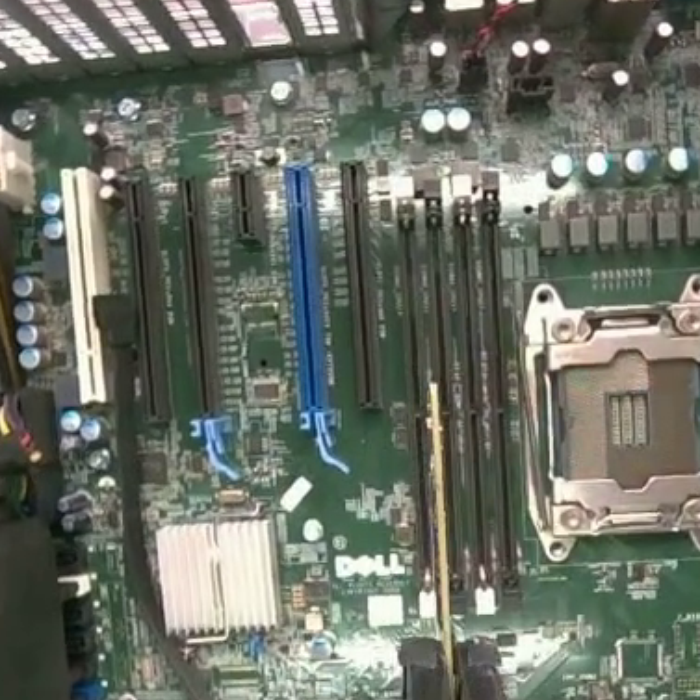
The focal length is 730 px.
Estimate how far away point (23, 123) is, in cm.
27.9
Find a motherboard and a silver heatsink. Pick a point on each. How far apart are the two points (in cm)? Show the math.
Motherboard: at (353, 530), depth ~ 28.5 cm
Silver heatsink: at (218, 578), depth ~ 28.2 cm
Offset in the image plane ~ 5.5 cm
Depth offset = 28.5 - 28.2 = 0.3 cm
Straight-line distance = sqrt(offset in the image plane**2 + depth offset**2) = sqrt(5.5**2 + 0.3**2) = 5.5 cm
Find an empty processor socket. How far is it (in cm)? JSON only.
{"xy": [624, 420], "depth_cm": 27.2}
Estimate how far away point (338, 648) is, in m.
0.289
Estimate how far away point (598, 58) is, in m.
0.265
